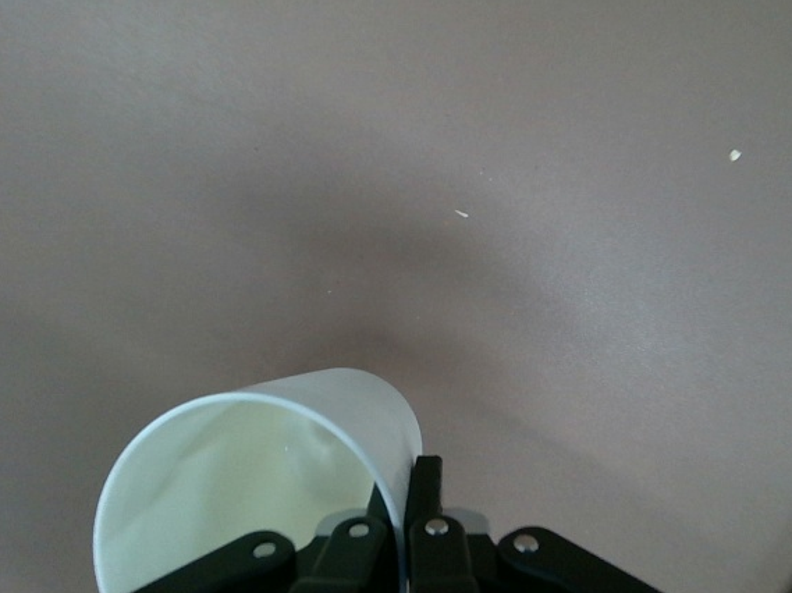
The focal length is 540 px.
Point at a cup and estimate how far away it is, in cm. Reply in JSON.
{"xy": [280, 454], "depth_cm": 19.9}
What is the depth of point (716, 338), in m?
0.246
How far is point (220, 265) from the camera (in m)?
0.260
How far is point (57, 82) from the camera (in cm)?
26.1
